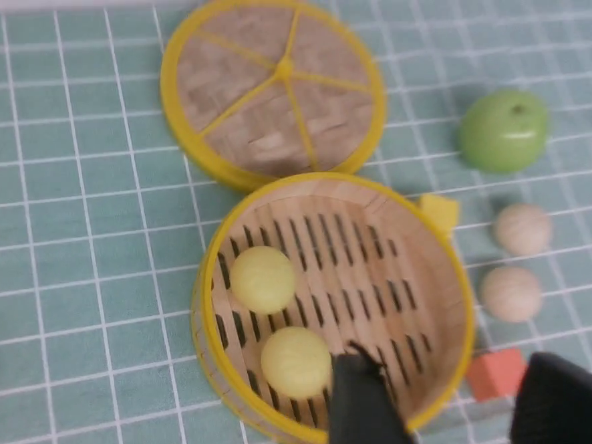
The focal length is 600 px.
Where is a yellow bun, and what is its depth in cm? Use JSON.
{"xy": [294, 353], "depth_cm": 44.9}
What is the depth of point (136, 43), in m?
0.60
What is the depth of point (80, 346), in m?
0.49
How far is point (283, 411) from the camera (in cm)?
45.9
